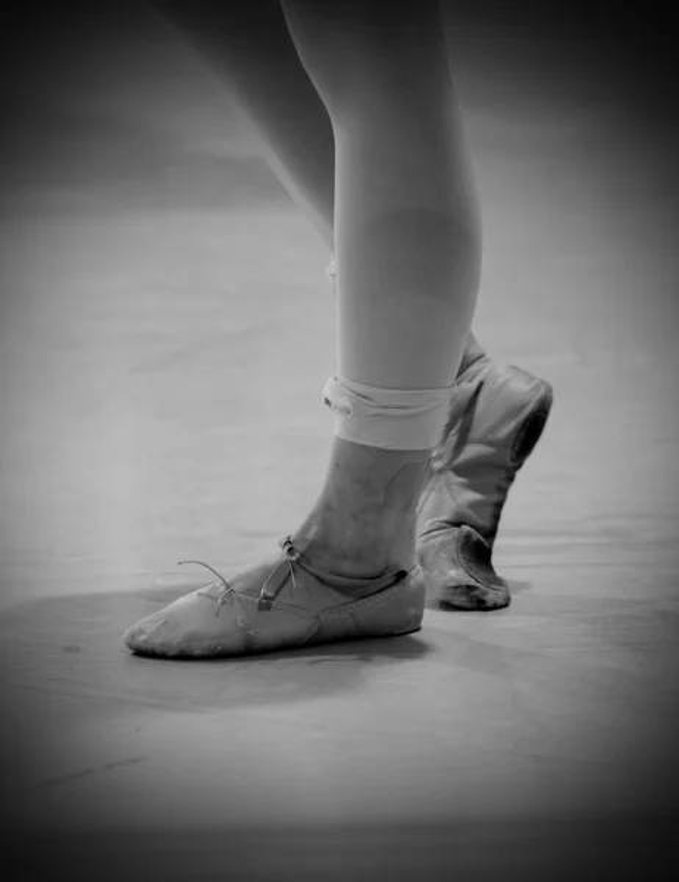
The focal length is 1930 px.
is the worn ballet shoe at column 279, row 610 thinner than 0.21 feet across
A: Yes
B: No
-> B
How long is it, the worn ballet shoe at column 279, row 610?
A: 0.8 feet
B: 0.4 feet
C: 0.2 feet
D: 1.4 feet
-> A
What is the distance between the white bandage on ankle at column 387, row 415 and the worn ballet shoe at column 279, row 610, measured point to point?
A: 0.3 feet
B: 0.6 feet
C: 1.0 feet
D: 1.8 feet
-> B
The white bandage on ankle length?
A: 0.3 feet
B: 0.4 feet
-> A
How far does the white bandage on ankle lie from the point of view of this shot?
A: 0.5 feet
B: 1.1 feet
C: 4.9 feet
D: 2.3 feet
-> C
